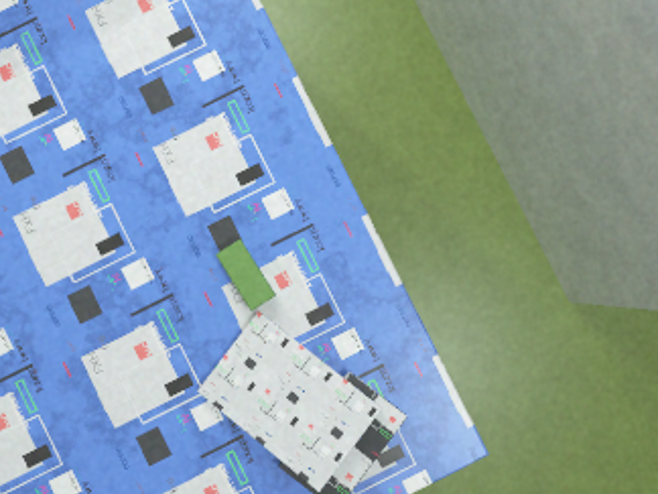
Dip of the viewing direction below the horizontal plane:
87°
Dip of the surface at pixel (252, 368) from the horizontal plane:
10°
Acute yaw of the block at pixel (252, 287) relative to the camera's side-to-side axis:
57°
